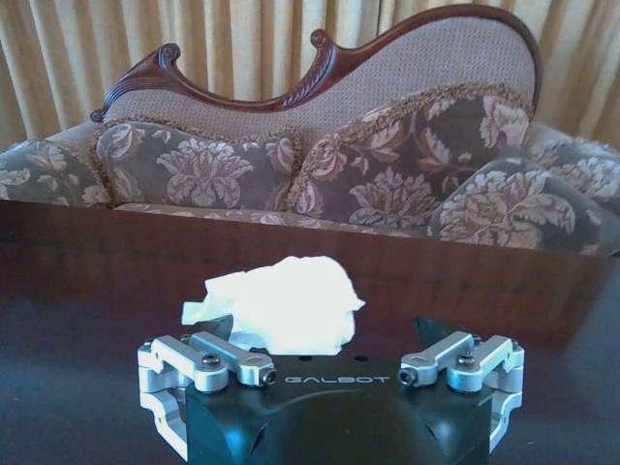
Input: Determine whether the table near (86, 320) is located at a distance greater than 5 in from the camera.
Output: yes
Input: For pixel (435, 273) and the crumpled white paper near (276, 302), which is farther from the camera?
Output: Probably pixel (435, 273).
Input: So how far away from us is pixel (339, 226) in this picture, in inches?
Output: That's 47.9 in.
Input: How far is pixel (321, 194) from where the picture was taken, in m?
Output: About 1.254 m.
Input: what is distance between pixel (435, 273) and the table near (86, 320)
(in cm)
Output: Straight line: 26.2 cm.
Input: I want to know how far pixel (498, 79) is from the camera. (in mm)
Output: Its depth is about 1283 mm.
